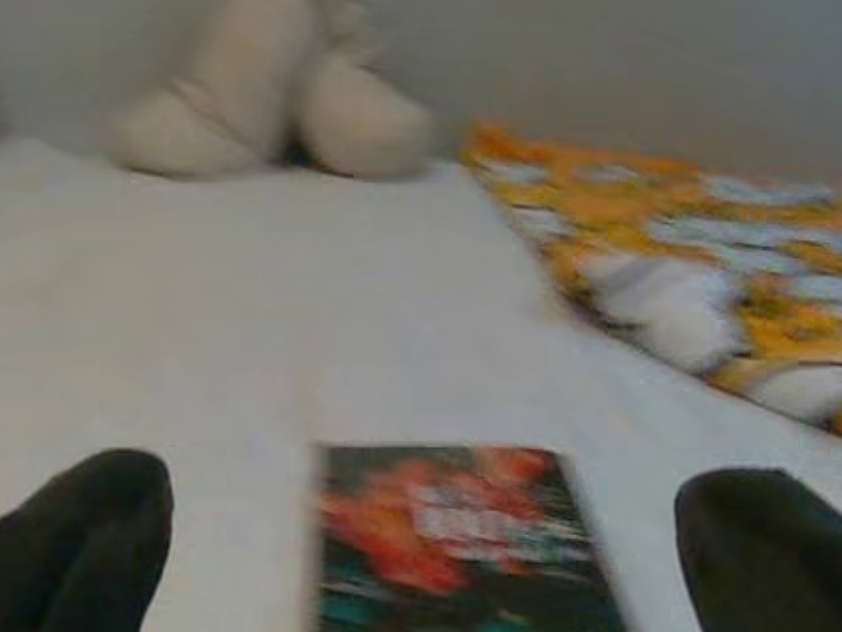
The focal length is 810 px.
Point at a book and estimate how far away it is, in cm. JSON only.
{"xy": [469, 607], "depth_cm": 35.6}
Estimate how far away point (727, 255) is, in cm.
83.6
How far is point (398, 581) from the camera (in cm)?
36.8
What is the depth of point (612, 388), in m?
0.57
